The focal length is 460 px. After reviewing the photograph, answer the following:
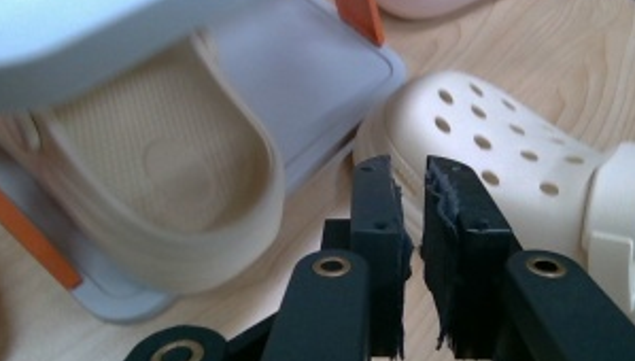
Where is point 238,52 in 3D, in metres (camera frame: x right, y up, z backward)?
(-0.049, 0.082, -0.304)

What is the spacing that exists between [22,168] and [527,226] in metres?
0.246

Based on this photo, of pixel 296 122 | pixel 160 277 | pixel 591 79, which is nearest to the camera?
pixel 160 277

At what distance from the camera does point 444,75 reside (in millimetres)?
247

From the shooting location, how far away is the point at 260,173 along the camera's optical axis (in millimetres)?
208

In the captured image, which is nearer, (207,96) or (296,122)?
(207,96)

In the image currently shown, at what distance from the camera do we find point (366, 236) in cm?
7.8

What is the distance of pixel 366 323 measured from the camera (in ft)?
0.203

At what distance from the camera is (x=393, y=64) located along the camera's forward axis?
1.047ft

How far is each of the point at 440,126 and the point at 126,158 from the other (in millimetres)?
151

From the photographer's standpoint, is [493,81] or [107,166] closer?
[107,166]

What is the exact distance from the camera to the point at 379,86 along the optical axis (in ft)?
1.013

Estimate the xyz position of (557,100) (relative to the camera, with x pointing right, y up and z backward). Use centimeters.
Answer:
(19.1, 6.4, -35.1)

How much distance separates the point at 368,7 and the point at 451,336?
26.9cm

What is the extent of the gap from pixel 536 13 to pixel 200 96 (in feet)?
1.081

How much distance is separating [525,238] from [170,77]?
0.617ft

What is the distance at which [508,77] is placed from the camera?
354 mm

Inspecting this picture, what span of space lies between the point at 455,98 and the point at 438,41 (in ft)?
0.451

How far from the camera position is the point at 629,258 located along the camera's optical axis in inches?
7.07

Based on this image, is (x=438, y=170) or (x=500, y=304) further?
(x=438, y=170)

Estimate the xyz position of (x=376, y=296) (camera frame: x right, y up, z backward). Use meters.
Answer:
(0.011, -0.020, -0.080)

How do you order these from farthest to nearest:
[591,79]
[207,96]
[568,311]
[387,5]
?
[591,79] > [387,5] > [207,96] > [568,311]

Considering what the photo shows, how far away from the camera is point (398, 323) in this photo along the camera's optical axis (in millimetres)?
81
